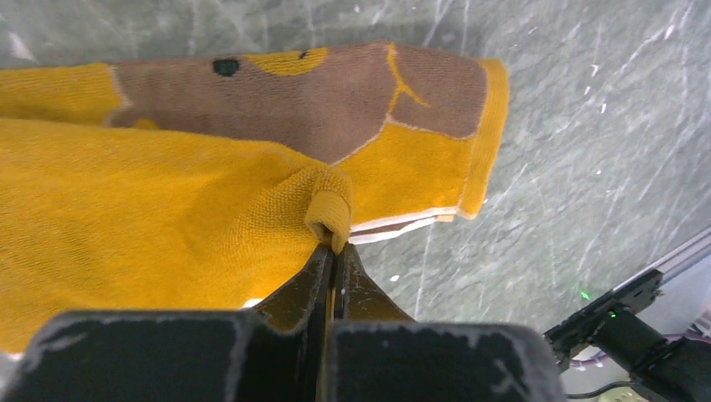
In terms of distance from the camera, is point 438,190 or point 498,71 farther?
point 438,190

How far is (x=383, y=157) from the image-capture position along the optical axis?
228mm

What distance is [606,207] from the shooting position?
14.72 inches

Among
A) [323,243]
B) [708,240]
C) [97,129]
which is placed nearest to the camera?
[323,243]

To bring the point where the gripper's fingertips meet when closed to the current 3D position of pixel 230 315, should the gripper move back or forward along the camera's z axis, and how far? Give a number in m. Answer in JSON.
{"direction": "back", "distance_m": 0.114}

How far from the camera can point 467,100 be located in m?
0.21

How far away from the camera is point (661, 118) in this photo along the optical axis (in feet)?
1.12

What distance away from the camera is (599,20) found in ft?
0.85

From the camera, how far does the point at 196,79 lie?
6.57 inches

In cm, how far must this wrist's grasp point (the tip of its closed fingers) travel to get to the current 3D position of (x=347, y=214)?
1.4

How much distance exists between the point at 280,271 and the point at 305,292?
11.0 centimetres

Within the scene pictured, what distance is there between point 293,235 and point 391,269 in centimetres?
14.0

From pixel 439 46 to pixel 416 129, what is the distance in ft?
0.17

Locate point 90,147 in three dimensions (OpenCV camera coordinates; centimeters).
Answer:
(-11.2, -2.4, 15.3)

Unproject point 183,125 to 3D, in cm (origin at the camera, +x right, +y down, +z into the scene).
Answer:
(-8.3, -3.8, 17.5)

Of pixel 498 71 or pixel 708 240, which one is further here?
pixel 708 240

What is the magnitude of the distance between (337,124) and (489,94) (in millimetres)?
88

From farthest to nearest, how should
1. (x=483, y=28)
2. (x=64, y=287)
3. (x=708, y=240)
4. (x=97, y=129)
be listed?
1. (x=708, y=240)
2. (x=483, y=28)
3. (x=64, y=287)
4. (x=97, y=129)

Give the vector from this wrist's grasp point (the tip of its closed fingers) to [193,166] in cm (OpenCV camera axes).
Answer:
(-6.9, -3.5, 2.0)

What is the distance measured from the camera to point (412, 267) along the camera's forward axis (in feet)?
0.98

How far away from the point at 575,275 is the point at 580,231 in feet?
0.23

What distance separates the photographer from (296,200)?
164 millimetres

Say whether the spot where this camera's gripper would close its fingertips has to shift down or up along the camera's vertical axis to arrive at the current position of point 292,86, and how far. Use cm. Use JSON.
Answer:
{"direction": "up", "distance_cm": 7.7}

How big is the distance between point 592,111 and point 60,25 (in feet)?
1.16

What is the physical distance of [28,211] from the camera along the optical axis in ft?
0.54

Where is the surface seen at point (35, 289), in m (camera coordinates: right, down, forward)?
(-0.161, 0.044, 0.181)

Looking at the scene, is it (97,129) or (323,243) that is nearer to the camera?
(323,243)
